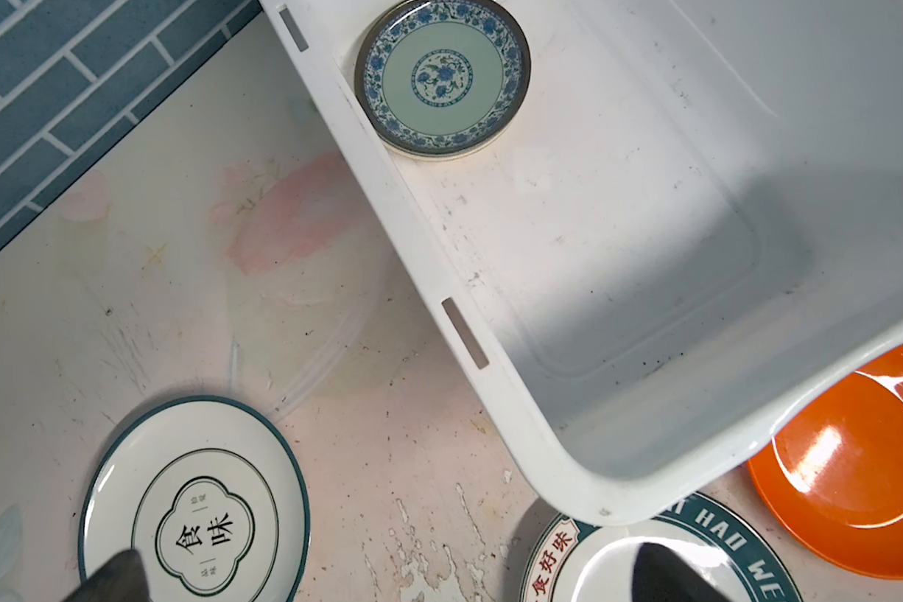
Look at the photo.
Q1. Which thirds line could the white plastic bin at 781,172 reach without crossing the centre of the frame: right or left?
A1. right

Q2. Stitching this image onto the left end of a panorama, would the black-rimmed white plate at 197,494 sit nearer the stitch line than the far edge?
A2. no

